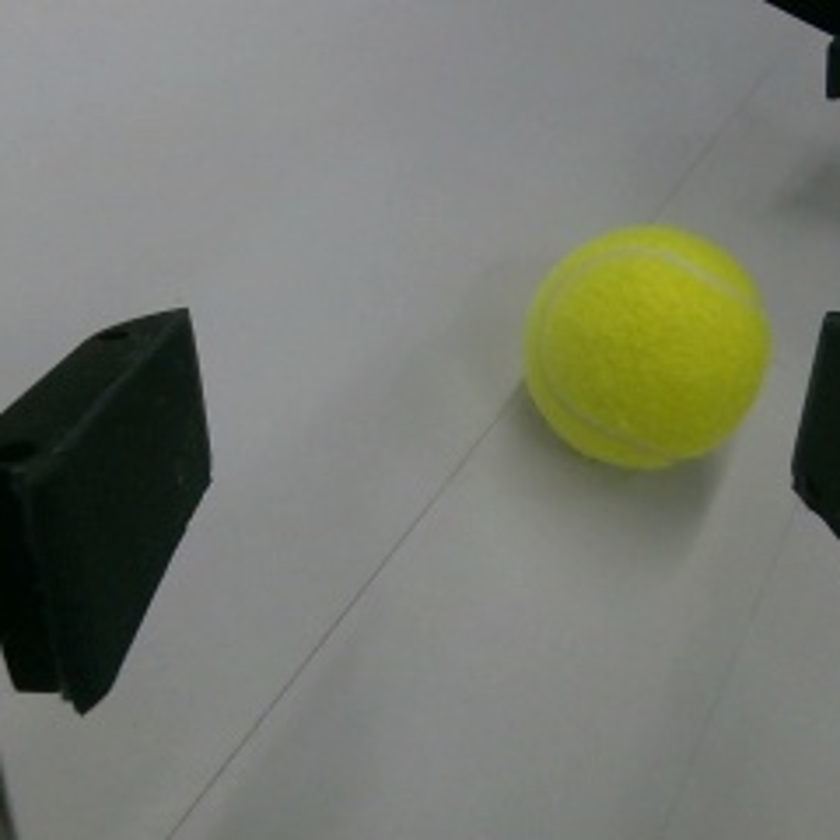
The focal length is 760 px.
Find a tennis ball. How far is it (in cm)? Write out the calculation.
Location: (649, 327)
Opposite edges: (526, 348), (768, 348)
Size in pixels = 768 - 526 = 242 px
Actual size ≈ 6.2 cm
Distance from the camera = focal length × actual size / size in pixels = 760 × 6.2 / 242 = 19.5 cm
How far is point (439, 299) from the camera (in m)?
0.252
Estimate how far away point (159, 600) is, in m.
0.182
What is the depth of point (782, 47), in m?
0.402
